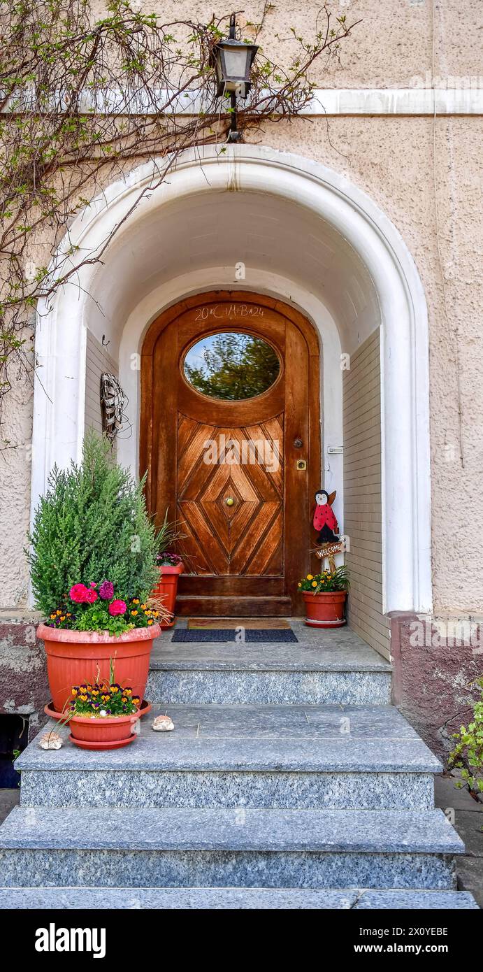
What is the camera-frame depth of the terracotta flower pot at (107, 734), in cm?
286.1
